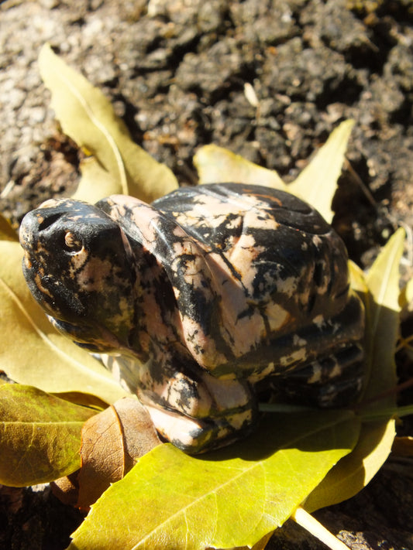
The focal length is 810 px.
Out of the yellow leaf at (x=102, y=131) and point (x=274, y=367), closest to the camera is point (x=274, y=367).
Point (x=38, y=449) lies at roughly 4.1 in from the camera.
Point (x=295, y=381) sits 4.7 in from the camera.
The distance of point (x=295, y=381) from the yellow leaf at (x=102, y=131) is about 2.2 in.
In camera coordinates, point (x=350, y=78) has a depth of 6.4 in.
